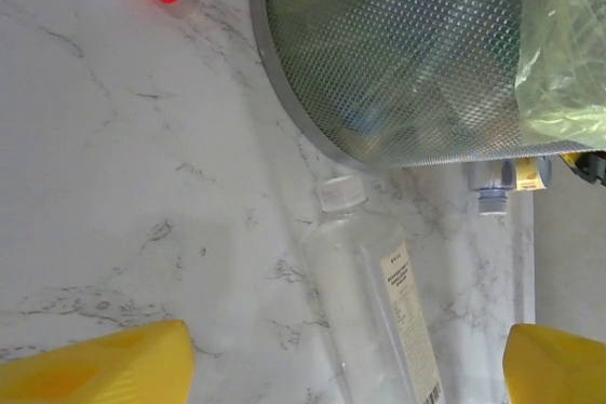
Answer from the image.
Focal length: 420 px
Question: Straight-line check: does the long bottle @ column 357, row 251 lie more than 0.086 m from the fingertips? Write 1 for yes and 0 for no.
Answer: 1

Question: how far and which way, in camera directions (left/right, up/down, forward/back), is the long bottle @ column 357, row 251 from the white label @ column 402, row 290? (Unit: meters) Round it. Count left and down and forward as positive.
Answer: (0.03, -0.03, -0.01)

